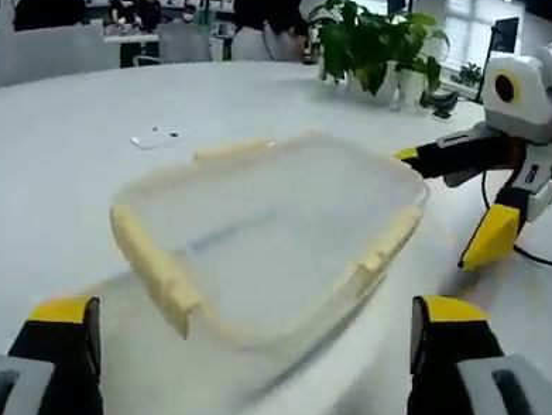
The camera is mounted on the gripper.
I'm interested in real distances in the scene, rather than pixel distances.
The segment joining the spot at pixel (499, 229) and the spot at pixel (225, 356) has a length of 0.17 m.
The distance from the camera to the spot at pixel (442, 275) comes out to 0.21 m.
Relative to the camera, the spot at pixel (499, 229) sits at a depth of 0.14 m.
